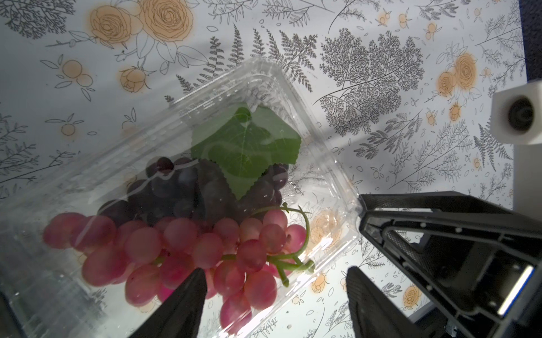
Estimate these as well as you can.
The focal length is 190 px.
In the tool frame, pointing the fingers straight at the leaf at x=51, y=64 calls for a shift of 16.2 cm left and 8.9 cm up.
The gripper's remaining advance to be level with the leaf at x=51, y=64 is 9.4 cm.
